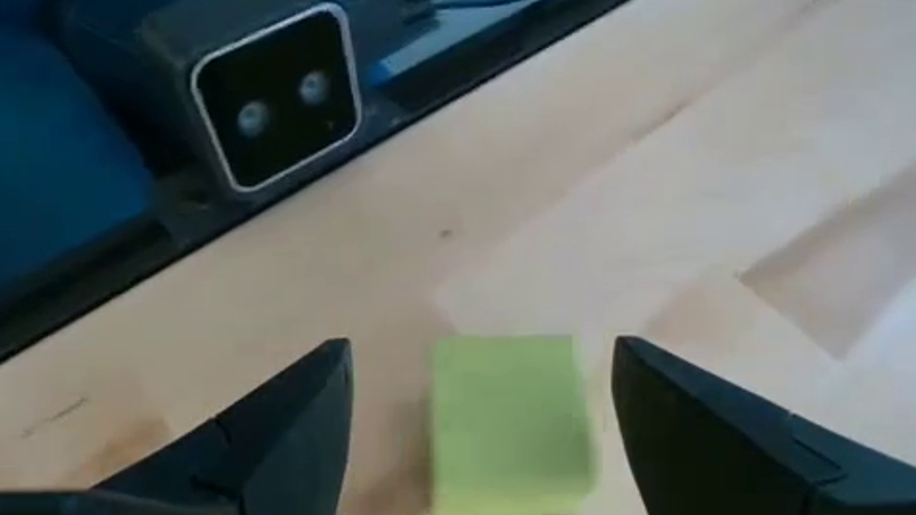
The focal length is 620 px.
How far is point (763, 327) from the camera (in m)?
0.160
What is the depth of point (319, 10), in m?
0.155
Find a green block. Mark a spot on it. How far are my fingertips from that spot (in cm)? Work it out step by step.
Where the fingertips would meet: pixel (488, 364), depth ≈ 10.9 cm
Green block: pixel (515, 465), depth ≈ 11.7 cm
Ahead = object depth − fingertip depth = 11.7 − 10.9 = 0.8 cm
Right of the fingertips ≈ 0.6 cm
Down from the fingertips ≈ 2.0 cm
Total distance = √(ahead² + right² + down²) = √(0.8² + 0.6² + 2.0²) = 2.2 cm
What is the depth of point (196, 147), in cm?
15.7
